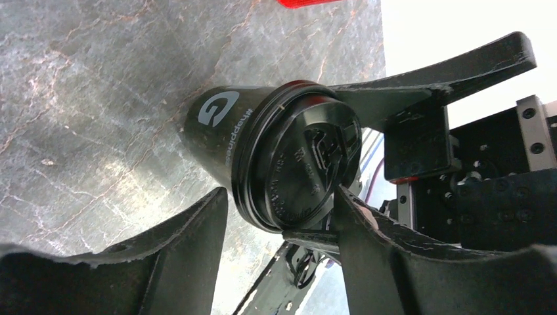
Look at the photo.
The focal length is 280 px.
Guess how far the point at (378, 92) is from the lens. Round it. 7 in.
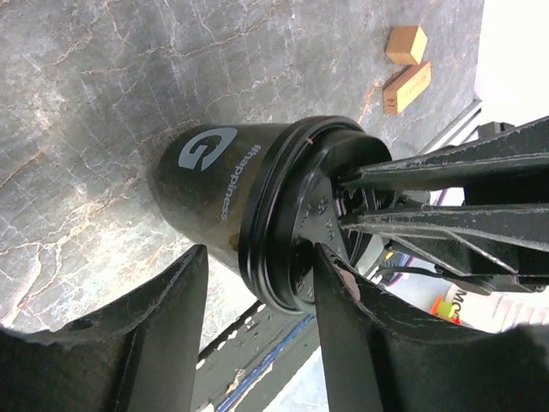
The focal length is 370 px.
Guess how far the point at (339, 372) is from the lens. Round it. 4 in.
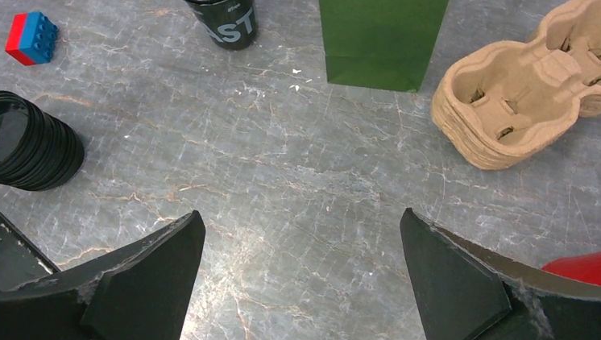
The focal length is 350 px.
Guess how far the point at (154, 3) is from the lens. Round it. 20 in.
